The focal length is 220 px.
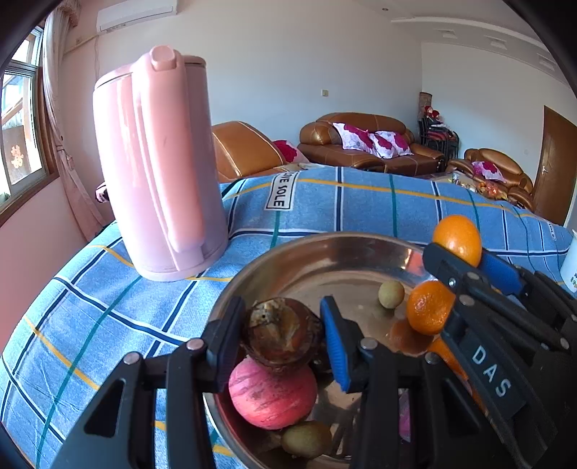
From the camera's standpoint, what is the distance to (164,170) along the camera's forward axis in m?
0.116

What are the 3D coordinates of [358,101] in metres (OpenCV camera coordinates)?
(1.076, -2.042, 2.488)

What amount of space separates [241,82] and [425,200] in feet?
7.569

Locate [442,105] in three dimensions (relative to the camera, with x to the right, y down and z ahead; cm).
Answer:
(302.3, -266.9, 266.8)

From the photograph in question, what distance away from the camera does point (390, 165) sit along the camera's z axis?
2005mm

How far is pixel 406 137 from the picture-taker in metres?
2.744

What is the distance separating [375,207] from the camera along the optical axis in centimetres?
27.4

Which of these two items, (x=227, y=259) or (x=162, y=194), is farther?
(x=227, y=259)

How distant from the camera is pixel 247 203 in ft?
1.018

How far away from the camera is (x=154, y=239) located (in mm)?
193

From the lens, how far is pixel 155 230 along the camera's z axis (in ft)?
0.618

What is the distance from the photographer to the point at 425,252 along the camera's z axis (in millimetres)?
120

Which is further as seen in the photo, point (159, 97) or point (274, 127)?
point (274, 127)

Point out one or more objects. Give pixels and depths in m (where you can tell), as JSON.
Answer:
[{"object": "small pale fruit", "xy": [391, 294], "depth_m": 0.177}, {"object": "small green fruit", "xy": [307, 438]}, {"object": "white mug", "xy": [570, 260]}, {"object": "orange", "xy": [457, 238], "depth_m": 0.101}, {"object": "red apple", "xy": [272, 393], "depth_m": 0.093}, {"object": "tall pink kettle", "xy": [159, 166], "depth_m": 0.113}]

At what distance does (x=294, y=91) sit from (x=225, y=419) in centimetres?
273.6

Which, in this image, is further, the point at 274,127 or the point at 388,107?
the point at 388,107

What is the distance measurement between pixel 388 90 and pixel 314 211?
12.298 feet

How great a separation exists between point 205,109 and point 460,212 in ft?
1.208
